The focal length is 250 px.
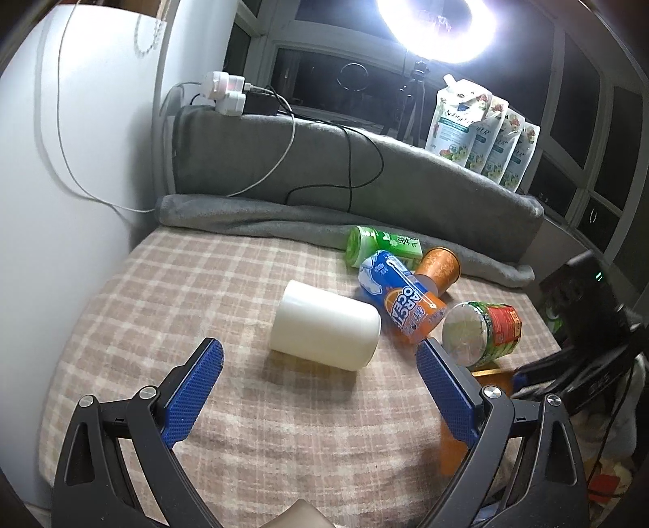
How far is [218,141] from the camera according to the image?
367 mm

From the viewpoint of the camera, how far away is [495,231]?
46.5 centimetres

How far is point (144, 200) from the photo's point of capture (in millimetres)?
391

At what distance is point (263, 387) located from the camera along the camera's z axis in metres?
0.218

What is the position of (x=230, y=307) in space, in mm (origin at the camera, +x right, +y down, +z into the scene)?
(-108, 45, 288)

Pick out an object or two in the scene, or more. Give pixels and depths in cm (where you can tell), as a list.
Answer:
- white cup [325, 325]: 22.0 cm
- green can [381, 246]: 37.6 cm
- white wall [61, 203]
- grey blanket [325, 171]: 40.5 cm

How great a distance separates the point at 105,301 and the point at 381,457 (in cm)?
36.5

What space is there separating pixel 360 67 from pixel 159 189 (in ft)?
3.372

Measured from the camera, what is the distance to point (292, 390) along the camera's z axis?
0.223 m

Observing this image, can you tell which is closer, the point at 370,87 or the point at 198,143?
the point at 198,143

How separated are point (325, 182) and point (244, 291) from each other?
234 mm

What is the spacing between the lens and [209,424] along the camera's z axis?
17.4 cm

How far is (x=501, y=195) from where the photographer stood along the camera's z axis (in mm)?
414

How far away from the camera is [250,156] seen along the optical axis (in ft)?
1.274

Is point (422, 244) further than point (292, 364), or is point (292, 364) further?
point (422, 244)

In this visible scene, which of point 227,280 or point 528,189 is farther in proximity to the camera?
point 528,189

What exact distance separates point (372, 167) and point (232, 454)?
1.446 ft

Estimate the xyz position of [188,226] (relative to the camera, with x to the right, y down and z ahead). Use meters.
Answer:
(-0.228, -0.076, 0.387)
